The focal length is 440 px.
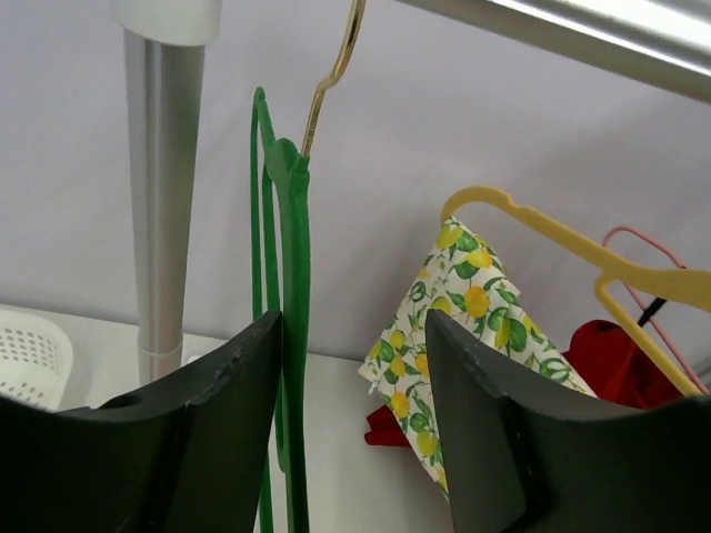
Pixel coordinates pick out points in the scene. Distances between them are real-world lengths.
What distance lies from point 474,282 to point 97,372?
0.482 m

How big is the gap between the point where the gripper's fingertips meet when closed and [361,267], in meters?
0.347

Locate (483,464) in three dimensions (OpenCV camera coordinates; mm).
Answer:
(24, 39, 83)

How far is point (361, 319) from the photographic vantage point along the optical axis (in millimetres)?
565

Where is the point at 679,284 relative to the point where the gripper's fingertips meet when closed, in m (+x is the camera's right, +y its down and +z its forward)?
(0.167, -0.007, 0.071)

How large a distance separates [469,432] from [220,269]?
447mm

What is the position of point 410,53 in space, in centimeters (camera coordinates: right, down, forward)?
(4.0, -16.4, 33.6)

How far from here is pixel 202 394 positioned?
0.258 feet

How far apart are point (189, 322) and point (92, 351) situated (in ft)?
0.408

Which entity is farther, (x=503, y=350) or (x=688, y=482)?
(x=503, y=350)

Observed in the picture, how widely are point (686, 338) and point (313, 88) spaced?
62.4cm

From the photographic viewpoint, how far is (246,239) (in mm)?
473

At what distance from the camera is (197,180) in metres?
0.414

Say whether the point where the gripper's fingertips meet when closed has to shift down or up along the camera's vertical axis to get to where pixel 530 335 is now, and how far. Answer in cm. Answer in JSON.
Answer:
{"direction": "down", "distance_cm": 3.3}

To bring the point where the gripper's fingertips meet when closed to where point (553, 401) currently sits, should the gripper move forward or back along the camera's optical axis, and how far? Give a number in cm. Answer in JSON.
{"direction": "back", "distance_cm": 7.7}

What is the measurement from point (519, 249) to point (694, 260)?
0.695 ft

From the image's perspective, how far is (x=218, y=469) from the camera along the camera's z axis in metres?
0.081

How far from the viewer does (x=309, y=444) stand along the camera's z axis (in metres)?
0.558

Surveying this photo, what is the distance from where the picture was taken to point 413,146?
38.9 centimetres

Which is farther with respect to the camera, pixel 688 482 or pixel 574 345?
pixel 574 345

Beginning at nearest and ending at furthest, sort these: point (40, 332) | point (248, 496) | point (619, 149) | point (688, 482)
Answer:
point (688, 482), point (248, 496), point (619, 149), point (40, 332)

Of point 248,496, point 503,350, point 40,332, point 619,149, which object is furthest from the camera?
point 40,332

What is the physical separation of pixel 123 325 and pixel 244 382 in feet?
1.864

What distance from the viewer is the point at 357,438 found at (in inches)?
22.87

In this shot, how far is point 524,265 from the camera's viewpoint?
51.6 centimetres

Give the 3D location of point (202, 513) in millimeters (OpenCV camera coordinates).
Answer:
(-28, 45, 76)
